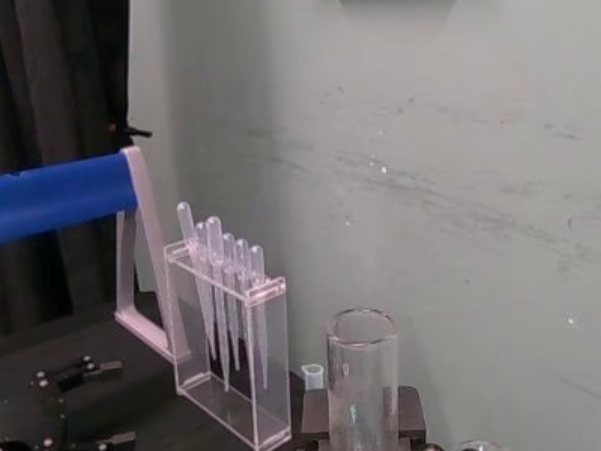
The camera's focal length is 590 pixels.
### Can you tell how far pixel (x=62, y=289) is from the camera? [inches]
Around 46 in.

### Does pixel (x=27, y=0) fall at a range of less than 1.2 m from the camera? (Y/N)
Y

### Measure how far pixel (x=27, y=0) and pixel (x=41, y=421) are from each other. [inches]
It's about 26 in.

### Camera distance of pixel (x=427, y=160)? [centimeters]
Maybe 83 cm.

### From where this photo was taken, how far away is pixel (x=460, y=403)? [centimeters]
It's roughly 90 cm from the lens.

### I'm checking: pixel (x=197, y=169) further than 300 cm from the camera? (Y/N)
N

